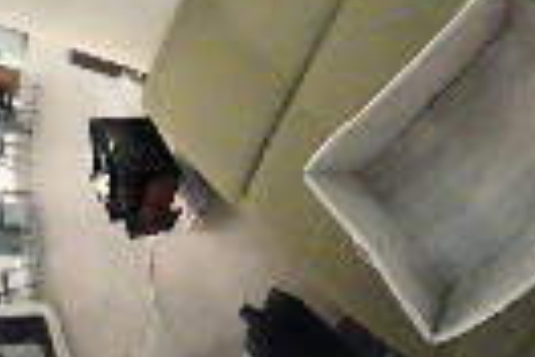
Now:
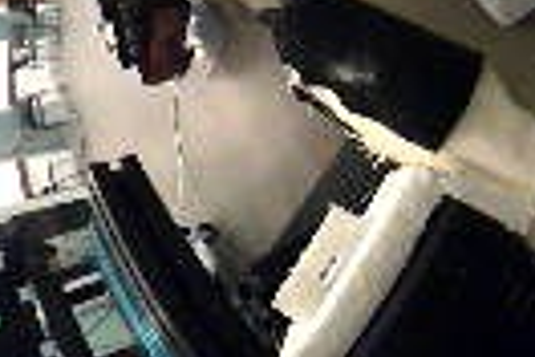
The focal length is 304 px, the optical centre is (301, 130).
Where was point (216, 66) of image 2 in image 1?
[197, 223]
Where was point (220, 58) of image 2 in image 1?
[202, 216]
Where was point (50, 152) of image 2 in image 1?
[5, 257]
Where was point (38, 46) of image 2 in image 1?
[6, 143]
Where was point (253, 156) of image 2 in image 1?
[232, 311]
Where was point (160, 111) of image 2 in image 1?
[134, 250]
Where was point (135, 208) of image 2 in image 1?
out of view
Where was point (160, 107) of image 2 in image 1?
[134, 246]
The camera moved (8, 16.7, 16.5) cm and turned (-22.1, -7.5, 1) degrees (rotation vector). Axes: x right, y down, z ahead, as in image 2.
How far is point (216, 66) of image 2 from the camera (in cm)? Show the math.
Match in image 1: (197, 223)
Lens distortion: too large to triangulate
Depth by eye ≈ 128.9 cm
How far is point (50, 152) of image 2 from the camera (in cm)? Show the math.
Match in image 1: (5, 257)
Lens distortion: too large to triangulate
Depth by eye ≈ 385.6 cm
